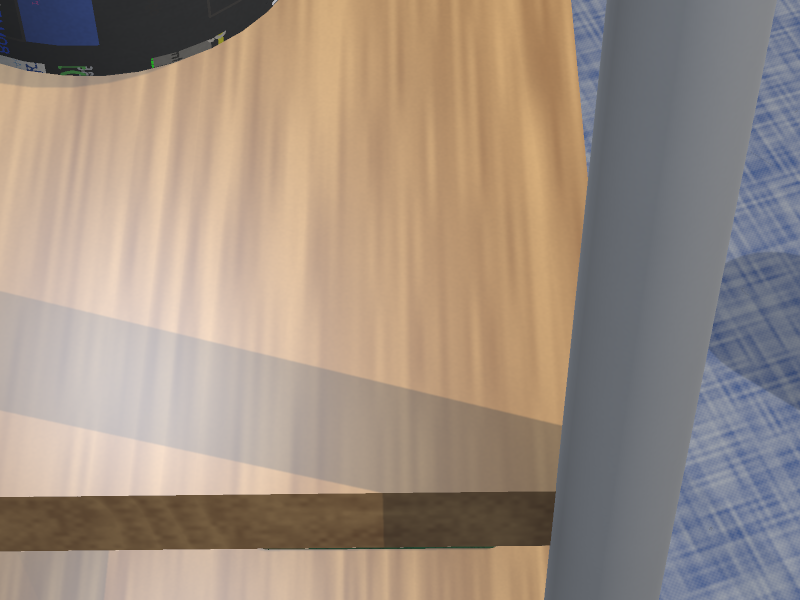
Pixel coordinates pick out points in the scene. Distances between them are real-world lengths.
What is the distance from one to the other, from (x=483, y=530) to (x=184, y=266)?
0.07 metres

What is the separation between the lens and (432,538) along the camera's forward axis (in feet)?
1.10

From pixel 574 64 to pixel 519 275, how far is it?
0.185ft

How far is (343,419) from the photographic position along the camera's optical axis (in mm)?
332

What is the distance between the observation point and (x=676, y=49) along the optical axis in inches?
9.04

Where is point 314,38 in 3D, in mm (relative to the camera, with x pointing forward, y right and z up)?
(391, -17, 53)

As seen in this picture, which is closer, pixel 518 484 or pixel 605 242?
pixel 605 242

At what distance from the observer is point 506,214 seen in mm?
361

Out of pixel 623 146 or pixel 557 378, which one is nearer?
pixel 623 146

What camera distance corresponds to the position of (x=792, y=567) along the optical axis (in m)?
0.78

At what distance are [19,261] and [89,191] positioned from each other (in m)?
0.02

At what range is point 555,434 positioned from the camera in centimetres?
33.0

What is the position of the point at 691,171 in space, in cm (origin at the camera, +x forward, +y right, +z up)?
(24.6, 3.7, 1.6)

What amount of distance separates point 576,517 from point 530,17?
0.402 ft

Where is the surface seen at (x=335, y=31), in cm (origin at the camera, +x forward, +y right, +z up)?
(39.3, -1.3, 5.5)

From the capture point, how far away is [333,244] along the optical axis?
357 millimetres

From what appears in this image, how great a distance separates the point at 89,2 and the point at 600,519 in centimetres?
13.8

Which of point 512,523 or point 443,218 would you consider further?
point 443,218

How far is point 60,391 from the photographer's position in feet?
1.10

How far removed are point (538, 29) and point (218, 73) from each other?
0.07m

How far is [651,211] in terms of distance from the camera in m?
0.25

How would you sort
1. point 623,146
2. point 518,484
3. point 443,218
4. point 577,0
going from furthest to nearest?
point 577,0 > point 443,218 > point 518,484 > point 623,146

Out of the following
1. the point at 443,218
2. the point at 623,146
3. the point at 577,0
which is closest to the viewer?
the point at 623,146
